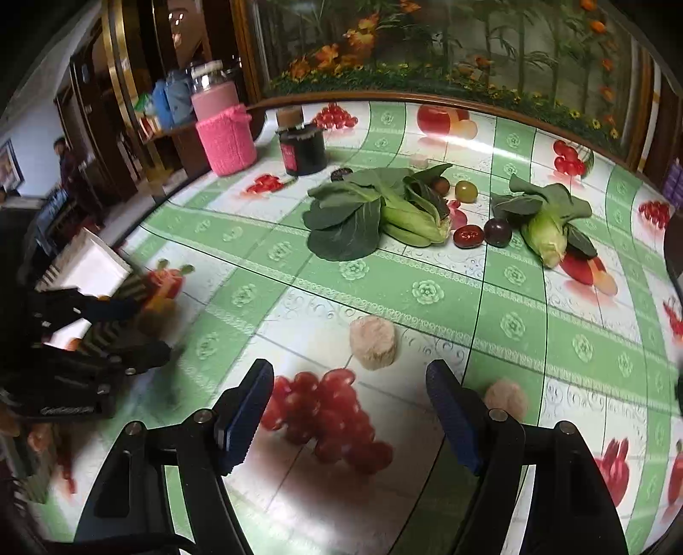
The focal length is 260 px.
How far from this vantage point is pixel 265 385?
10.2cm

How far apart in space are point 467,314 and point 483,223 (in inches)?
4.59

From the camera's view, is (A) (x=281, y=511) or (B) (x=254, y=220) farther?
(B) (x=254, y=220)

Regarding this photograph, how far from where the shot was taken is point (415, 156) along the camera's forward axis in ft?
0.995

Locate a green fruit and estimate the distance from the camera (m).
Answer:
(465, 191), 0.240 m

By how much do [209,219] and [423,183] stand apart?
24.0cm

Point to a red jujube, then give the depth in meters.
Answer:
(468,236), 0.197 meters

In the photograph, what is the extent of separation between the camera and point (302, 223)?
243mm

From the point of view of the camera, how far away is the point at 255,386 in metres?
0.092

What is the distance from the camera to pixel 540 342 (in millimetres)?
146

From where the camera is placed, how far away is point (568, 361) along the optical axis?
0.133 metres

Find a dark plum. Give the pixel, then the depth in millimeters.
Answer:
(497,232), 196 millimeters

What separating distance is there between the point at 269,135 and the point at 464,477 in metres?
0.560

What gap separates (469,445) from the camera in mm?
65

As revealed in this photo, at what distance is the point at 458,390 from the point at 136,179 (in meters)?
4.708

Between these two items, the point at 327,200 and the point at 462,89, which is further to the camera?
the point at 462,89

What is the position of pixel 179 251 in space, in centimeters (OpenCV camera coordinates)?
(-18.3, -4.6, 24.1)

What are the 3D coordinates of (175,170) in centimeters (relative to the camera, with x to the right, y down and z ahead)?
(-133.5, -94.6, 153.6)

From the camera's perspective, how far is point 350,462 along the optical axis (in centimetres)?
11.6

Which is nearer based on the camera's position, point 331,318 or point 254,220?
point 331,318
